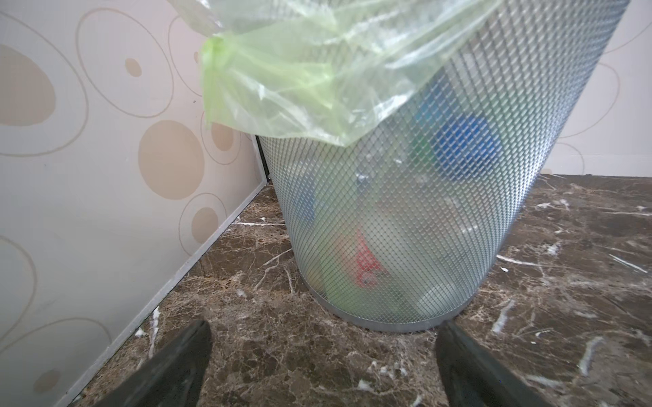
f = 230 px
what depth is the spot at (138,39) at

10.9 in

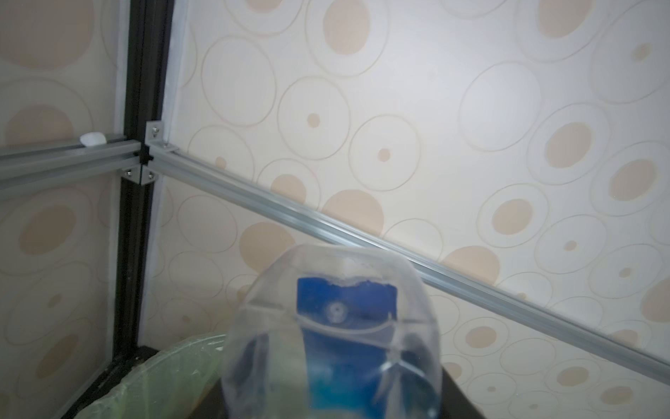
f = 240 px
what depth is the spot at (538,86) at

11.9 in

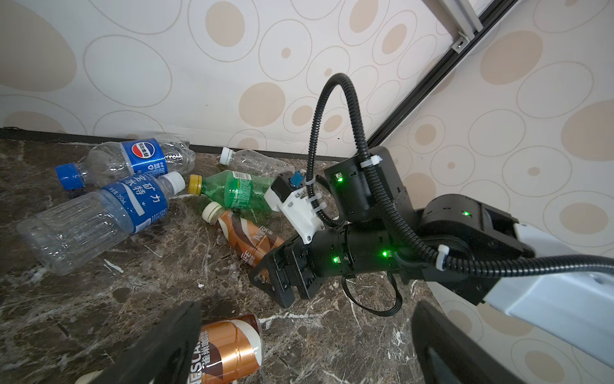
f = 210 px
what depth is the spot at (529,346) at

19.2 in

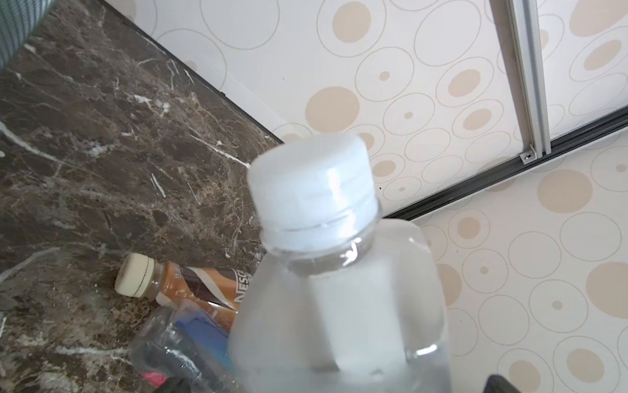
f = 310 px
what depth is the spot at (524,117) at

25.8 in

